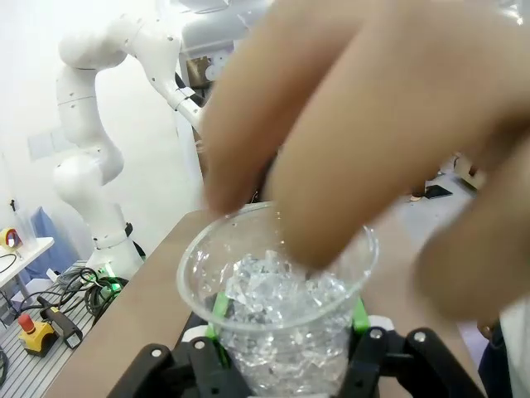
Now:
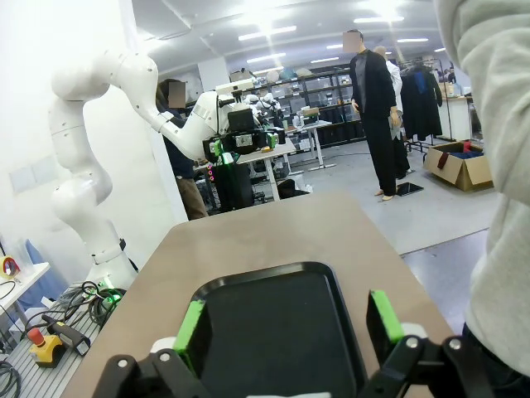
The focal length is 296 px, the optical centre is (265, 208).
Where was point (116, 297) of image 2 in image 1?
[116, 287]
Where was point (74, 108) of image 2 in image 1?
[84, 77]
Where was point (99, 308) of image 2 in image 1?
[97, 298]
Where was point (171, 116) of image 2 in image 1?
[192, 93]
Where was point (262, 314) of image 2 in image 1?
hidden
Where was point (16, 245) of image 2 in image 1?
[20, 217]
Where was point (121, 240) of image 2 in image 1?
[127, 225]
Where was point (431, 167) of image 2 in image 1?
[461, 173]
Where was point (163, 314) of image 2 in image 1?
[159, 325]
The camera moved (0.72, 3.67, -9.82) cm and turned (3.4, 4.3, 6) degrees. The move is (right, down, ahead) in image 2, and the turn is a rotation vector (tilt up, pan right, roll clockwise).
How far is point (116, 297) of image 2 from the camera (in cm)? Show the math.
Match in image 1: (116, 287)
Lens distortion: too large to triangulate
Depth by eye ≈ 75.5 cm
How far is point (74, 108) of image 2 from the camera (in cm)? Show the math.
Match in image 1: (84, 77)
Lens distortion: too large to triangulate
Depth by eye ≈ 64.8 cm
